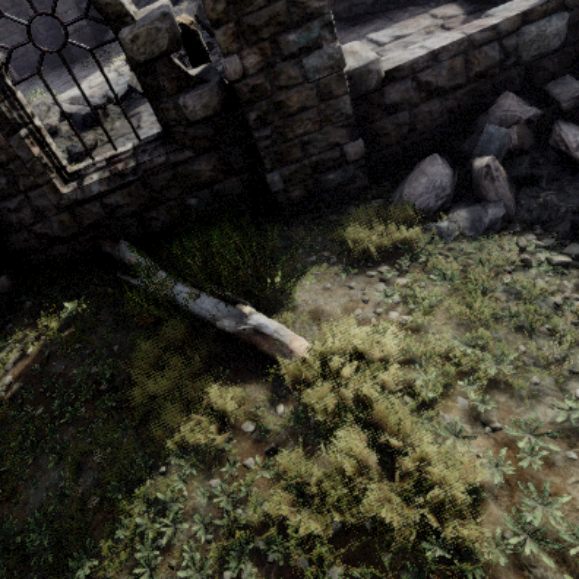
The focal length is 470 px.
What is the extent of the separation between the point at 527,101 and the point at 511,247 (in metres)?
2.29

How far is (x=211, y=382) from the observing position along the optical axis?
4.63 metres

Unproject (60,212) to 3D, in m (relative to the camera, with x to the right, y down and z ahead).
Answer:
(-3.25, -1.09, 6.14)

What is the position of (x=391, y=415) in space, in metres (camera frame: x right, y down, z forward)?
(0.76, 0.95, 3.99)

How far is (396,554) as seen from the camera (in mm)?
3496

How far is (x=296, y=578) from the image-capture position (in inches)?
138

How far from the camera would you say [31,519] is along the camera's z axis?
4.03 metres

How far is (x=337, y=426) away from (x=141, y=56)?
175 inches

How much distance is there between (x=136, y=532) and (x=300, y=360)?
194 centimetres

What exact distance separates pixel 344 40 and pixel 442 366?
790 cm

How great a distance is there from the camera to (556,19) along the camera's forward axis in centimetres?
598

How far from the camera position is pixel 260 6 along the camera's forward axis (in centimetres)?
477

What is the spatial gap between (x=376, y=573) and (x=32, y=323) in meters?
5.01

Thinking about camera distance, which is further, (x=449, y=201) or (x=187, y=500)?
(x=449, y=201)

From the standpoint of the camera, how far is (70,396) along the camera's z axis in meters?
5.04

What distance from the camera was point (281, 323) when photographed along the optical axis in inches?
204

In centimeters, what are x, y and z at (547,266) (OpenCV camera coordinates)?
(256, -28, 519)

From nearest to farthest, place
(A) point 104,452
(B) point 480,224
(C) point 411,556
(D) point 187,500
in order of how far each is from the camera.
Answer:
(C) point 411,556
(D) point 187,500
(A) point 104,452
(B) point 480,224

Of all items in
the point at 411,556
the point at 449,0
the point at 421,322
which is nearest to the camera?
the point at 411,556

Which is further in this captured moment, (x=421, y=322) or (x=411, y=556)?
(x=421, y=322)

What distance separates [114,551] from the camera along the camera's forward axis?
3.89m

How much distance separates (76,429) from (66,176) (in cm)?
343

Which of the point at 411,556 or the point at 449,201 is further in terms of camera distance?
the point at 449,201
